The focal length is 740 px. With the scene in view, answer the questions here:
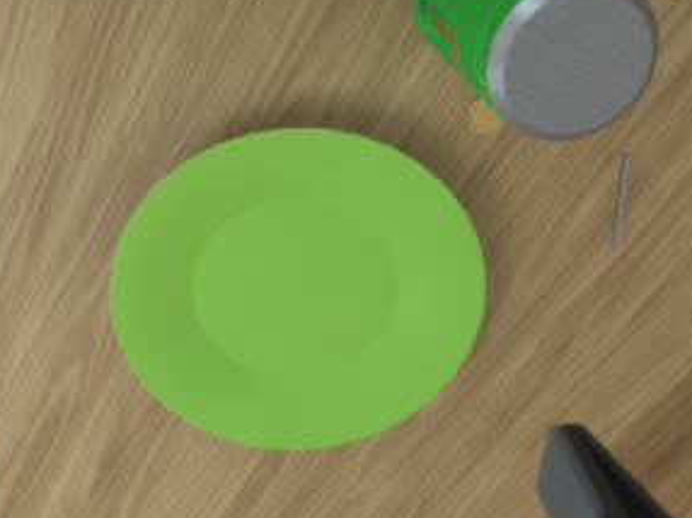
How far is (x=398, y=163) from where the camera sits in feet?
1.228

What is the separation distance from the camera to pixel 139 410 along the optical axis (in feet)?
1.487

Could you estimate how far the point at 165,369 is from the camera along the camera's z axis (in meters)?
0.422

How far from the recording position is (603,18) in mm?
234

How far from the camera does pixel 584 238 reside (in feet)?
1.403

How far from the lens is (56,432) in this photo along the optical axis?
1.492 feet

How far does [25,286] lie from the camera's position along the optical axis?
15.90 inches

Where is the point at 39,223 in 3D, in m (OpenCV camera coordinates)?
(-0.167, -0.019, 0.387)

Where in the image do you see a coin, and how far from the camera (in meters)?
[482,117], 0.385 meters

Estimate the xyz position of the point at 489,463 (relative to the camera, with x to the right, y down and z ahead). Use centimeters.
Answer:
(9.0, 13.1, 50.1)

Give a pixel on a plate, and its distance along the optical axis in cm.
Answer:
[298, 289], 41.9 cm

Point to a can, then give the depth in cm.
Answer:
(538, 35), 23.4 cm

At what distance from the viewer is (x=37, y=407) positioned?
0.444m
